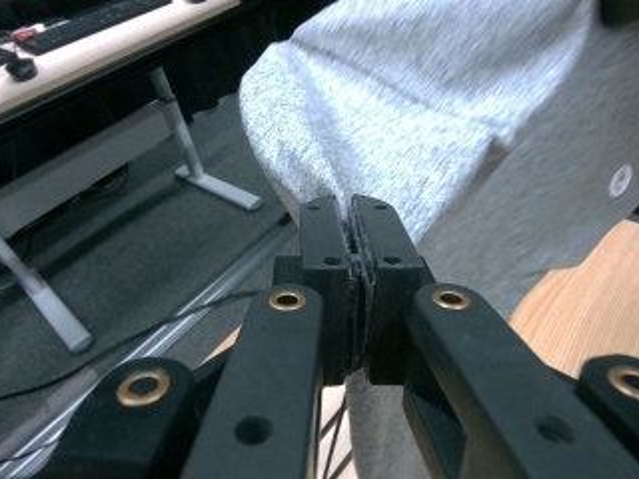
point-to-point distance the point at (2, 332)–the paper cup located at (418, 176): not in this picture
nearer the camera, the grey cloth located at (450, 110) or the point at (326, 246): the point at (326, 246)
